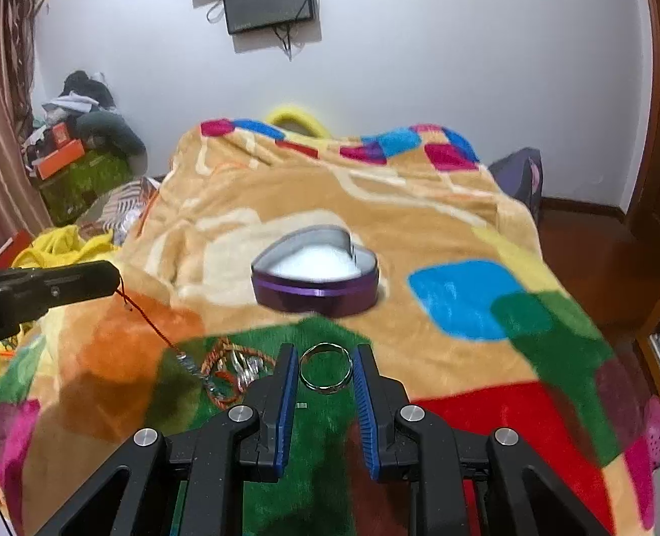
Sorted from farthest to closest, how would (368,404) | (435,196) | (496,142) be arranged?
(496,142)
(435,196)
(368,404)

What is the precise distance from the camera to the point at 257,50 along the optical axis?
1172 millimetres

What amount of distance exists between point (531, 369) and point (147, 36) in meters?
1.930

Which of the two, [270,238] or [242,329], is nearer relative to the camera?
[242,329]

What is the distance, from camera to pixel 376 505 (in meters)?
0.119

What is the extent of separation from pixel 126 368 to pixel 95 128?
5.574 ft

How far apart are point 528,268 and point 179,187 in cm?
65.2

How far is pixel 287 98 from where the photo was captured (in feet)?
4.349

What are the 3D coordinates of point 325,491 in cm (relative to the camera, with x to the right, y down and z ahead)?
(-0.1, 11.1, 12.6)

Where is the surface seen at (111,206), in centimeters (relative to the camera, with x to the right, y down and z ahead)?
(-84.6, -24.9, 97.2)

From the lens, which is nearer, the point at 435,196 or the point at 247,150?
the point at 435,196

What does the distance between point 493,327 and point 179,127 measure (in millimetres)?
1747

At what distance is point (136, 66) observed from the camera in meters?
1.189

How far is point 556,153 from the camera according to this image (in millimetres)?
1286

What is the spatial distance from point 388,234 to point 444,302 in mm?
112

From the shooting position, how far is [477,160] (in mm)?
641

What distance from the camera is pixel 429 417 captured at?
0.074m

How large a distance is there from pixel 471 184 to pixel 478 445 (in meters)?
0.626

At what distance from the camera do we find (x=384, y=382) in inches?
3.66

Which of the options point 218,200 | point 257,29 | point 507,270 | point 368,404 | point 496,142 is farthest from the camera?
point 496,142

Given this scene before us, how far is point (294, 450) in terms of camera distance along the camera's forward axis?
148 mm

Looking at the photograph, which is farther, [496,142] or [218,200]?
[496,142]

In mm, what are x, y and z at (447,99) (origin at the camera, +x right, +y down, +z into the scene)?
(557, -795, 1239)
